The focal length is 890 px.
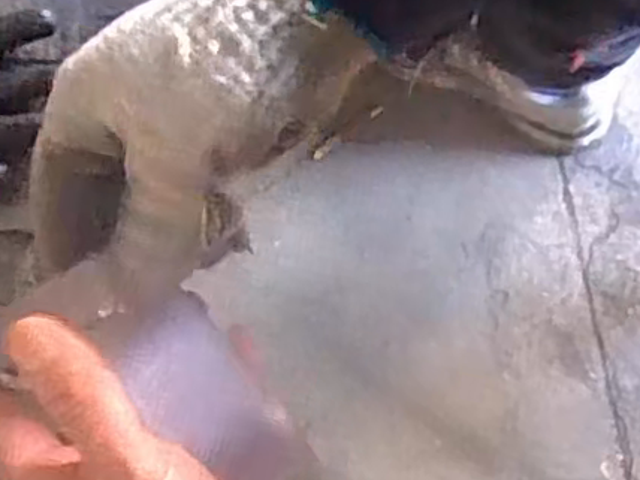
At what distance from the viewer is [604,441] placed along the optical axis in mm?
750

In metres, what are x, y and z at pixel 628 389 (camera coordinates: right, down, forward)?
(0.263, 0.127, 0.760)

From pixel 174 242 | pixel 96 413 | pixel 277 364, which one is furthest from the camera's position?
pixel 277 364

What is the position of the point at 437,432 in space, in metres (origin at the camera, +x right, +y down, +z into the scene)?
(0.099, 0.163, 0.752)

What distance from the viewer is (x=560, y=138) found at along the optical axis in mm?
785

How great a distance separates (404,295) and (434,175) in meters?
0.114

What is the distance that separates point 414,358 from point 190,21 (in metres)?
0.532

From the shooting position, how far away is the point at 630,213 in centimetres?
79.4

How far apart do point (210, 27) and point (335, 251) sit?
54.0 cm

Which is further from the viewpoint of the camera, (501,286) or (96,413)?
(501,286)

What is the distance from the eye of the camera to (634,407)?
2.481 feet

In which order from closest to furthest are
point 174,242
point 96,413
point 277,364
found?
point 96,413 → point 174,242 → point 277,364

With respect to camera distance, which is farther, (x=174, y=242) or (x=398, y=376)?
(x=398, y=376)

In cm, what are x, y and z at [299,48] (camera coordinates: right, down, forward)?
(-0.6, -5.9, 27.5)

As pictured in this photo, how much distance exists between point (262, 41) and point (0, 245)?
30.7 centimetres

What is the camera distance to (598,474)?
2.448 feet

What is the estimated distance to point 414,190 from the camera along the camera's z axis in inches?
31.95

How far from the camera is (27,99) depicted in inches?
20.33

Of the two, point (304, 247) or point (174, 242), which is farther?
point (304, 247)

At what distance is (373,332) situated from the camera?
2.520ft

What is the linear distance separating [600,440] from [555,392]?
0.053 m

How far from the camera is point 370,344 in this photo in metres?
0.762

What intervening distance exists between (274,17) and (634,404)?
1.967 feet
